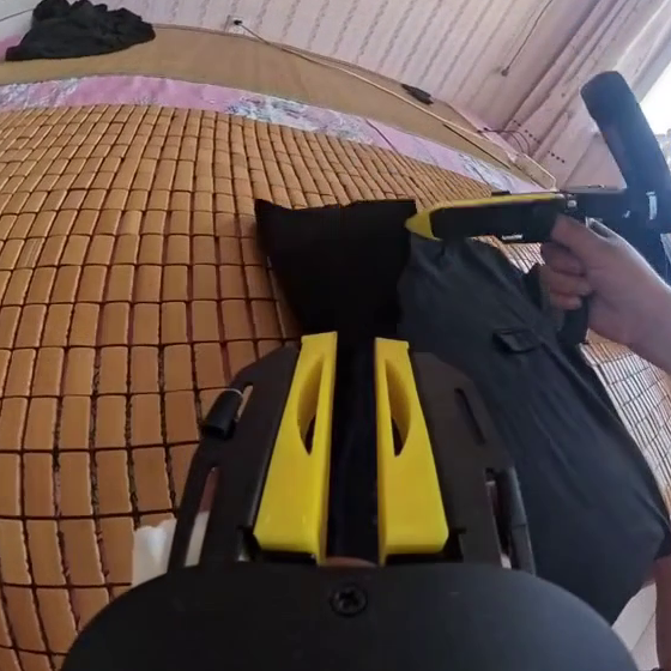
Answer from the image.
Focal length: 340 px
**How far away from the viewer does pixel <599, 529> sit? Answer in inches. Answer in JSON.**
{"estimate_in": 10.7}

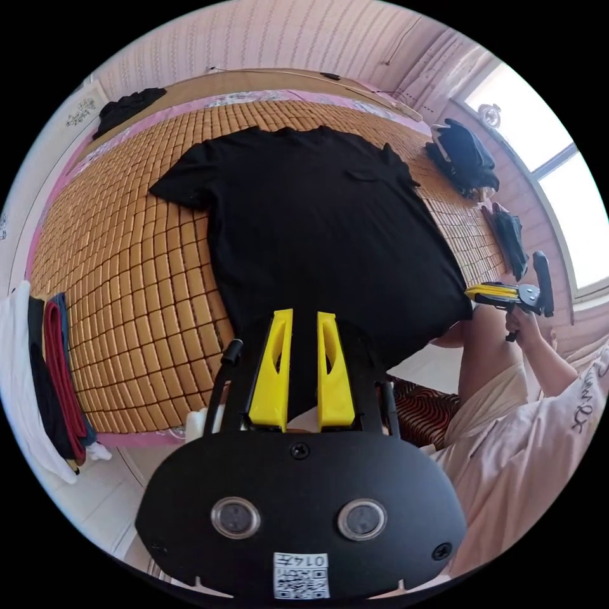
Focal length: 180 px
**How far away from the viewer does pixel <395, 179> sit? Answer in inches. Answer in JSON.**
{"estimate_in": 14.1}

